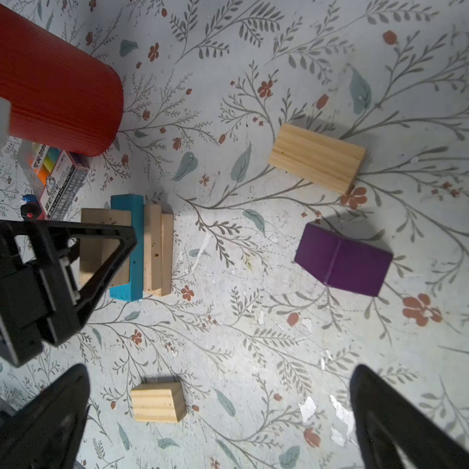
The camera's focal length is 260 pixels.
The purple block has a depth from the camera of 0.159 m.
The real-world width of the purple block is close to 0.030 m.
